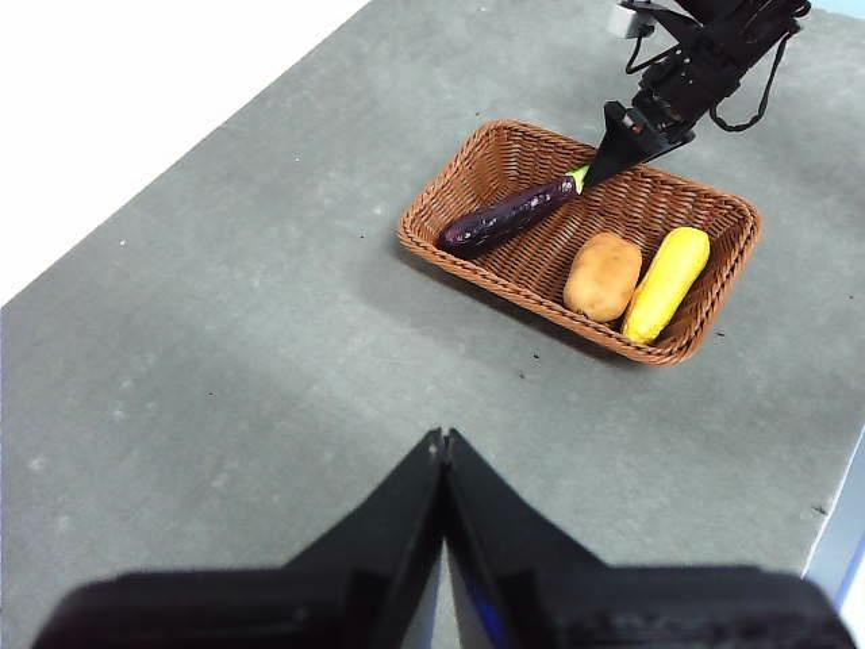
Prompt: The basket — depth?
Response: 67.8 centimetres

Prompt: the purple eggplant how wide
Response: 3.7 centimetres

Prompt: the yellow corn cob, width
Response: 3.6 centimetres

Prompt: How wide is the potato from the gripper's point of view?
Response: 6.0 centimetres

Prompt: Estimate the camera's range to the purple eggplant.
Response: 59.6 centimetres

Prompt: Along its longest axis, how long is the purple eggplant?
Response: 15.4 centimetres

